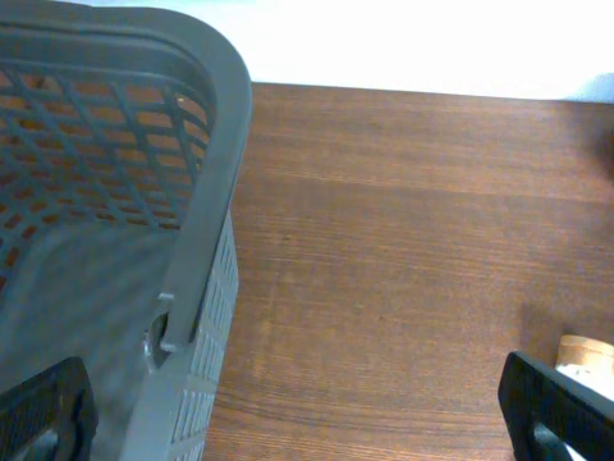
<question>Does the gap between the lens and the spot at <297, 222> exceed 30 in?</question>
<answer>no</answer>
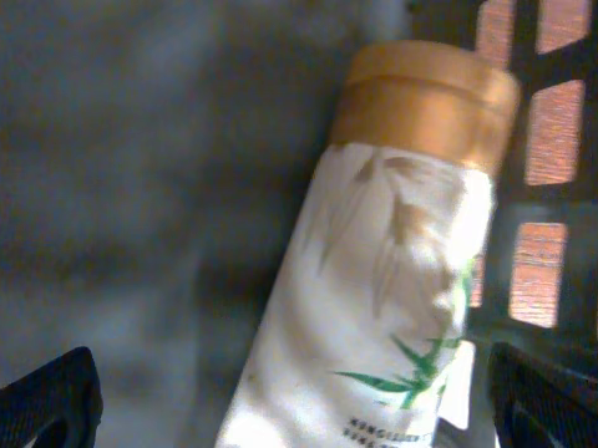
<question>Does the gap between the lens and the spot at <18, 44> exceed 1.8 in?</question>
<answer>yes</answer>
